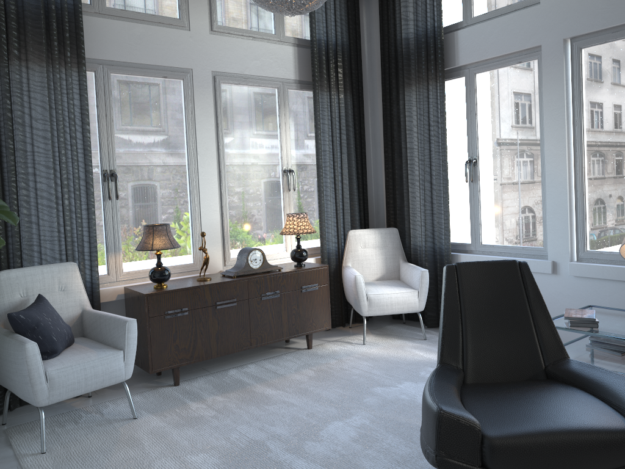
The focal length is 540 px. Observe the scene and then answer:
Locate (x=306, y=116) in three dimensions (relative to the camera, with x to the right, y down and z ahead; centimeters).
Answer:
(-5, -81, 455)

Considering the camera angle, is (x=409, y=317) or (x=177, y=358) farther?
(x=409, y=317)

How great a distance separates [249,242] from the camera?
4.22 meters

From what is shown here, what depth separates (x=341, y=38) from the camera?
4.61 m

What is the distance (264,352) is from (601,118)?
9.15 ft

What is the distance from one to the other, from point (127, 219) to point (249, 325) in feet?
3.57

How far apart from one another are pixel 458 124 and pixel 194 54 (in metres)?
2.11

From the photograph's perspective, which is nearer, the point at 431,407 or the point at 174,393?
the point at 431,407

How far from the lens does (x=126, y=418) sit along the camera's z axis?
9.51ft

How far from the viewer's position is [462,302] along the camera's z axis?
92.4 inches

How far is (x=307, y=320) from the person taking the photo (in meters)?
3.92

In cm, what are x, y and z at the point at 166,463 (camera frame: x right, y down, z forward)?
(-64, 110, 238)

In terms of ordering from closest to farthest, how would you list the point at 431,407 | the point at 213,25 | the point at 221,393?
the point at 431,407 → the point at 221,393 → the point at 213,25

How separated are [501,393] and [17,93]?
2.97 m

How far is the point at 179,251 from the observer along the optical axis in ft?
12.7

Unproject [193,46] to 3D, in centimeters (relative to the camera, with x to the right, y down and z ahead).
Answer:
(-86, -120, 391)

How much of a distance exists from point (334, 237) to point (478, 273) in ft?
7.31

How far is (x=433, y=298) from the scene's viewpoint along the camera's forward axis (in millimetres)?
4397

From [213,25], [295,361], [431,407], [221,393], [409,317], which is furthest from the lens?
[409,317]

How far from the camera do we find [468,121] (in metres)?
4.23

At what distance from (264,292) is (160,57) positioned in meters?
1.78

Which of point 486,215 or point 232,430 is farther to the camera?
point 486,215

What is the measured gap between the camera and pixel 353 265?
4.52 metres
